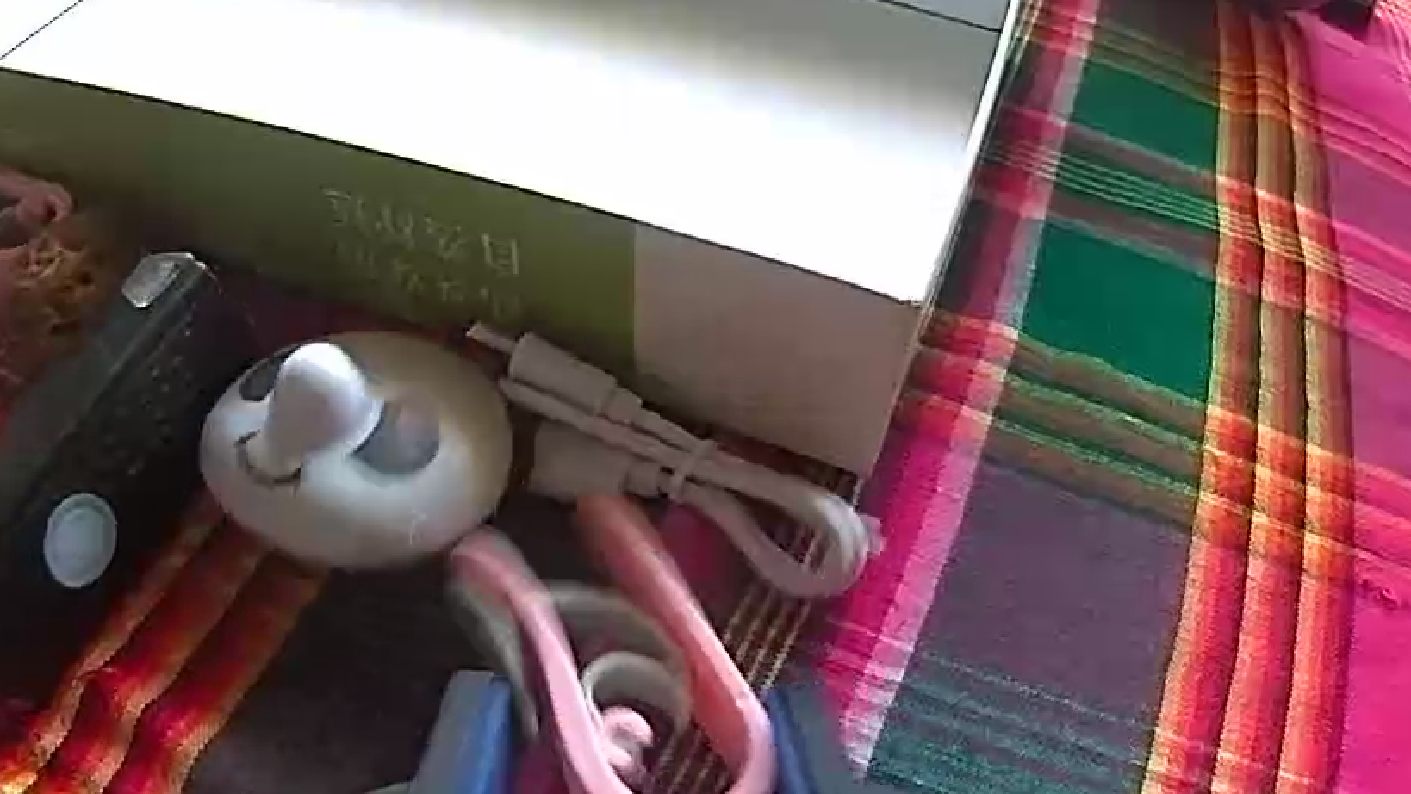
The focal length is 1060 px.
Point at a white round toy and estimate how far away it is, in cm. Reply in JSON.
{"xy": [359, 445], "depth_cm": 13.0}
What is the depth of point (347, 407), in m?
0.13
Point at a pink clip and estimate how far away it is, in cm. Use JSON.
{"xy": [598, 741], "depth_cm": 11.4}
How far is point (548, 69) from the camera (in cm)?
21.9
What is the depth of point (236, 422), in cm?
13.4
